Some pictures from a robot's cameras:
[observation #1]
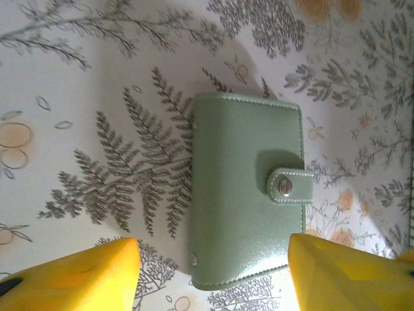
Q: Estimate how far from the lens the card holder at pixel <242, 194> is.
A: Roughly 0.138m.
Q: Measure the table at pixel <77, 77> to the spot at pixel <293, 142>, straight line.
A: My estimate is 0.126m.
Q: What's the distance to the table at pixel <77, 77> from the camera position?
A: 0.118m.
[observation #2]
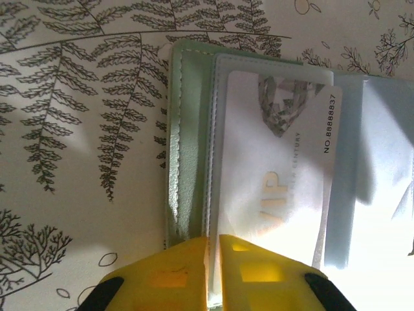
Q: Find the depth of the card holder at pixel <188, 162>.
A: The camera is 0.090m from the card holder at pixel <188, 162>.
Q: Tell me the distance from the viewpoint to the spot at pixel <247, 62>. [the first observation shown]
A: Looks like 0.161m.
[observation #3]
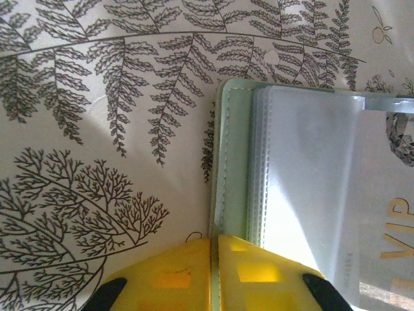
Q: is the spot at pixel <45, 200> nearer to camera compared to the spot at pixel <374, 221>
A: yes
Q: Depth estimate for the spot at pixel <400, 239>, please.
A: The camera is 0.104m from the spot at pixel <400, 239>.
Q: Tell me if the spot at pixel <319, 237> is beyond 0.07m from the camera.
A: yes
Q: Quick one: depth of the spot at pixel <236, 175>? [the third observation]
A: The camera is 0.093m from the spot at pixel <236, 175>.
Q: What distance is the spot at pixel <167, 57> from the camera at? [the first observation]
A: About 0.138m from the camera.
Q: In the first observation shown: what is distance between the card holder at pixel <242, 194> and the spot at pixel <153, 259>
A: Best guess: 0.060m.
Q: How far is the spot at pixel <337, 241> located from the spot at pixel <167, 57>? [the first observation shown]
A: roughly 0.188m
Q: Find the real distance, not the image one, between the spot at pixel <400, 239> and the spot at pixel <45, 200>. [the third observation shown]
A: It comes to 0.132m.
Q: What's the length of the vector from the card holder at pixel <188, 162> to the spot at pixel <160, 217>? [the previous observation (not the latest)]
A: Approximately 0.023m.
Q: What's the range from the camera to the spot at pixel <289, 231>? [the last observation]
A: 0.098m from the camera.
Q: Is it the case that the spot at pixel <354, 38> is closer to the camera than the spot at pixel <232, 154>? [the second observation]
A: no
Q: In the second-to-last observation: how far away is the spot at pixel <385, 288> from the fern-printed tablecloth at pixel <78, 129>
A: The distance is about 0.190m.
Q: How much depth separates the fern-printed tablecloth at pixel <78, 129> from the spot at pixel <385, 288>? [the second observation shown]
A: About 0.074m.
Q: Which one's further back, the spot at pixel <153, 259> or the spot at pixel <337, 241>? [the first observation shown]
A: Farther: the spot at pixel <337, 241>
